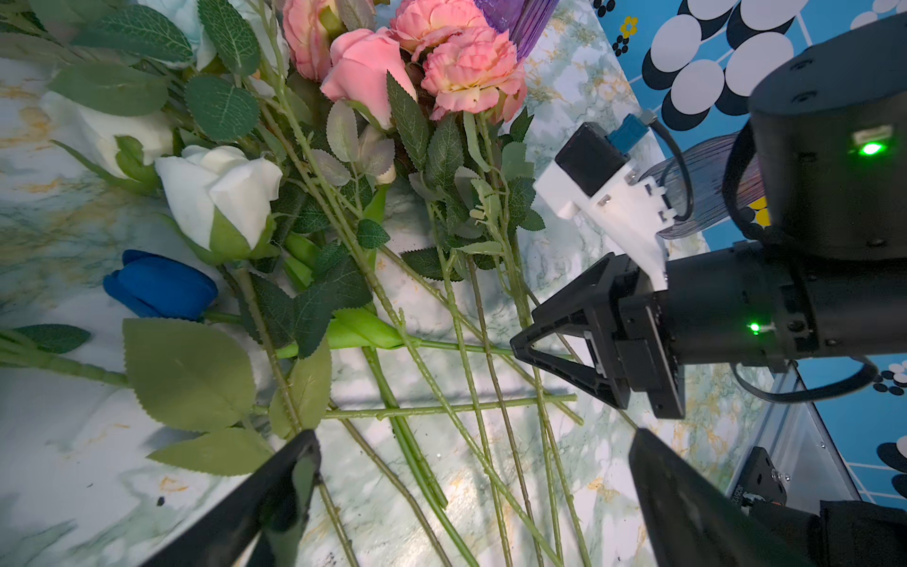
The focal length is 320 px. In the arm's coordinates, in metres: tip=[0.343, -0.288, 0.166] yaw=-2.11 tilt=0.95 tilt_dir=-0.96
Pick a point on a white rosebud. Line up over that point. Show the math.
White rosebud: at (212, 178)
Where the gripper would land: (364, 419)
Gap right in the image ≈ -0.100 m
Gap up in the image ≈ 0.112 m
Image right, in the arm's axes = (cos(yaw), sin(yaw)) = (cos(-2.11), sin(-2.11)) = (-0.513, -0.858)
Image up, in the arm's axes = (-sin(yaw), cos(yaw)) = (0.858, -0.513)
Move = gap right × image right + gap up × image up = -0.100 × (-0.513, -0.858) + 0.112 × (0.858, -0.513) = (0.147, 0.028) m
Goal = tip + move = (0.343, -0.288) + (0.147, 0.028) = (0.490, -0.260) m
Distance to move = √(0.147² + 0.028²) = 0.150 m
Lined up before moving (within 0.02 m)? 0.150 ≥ 0.02, so no
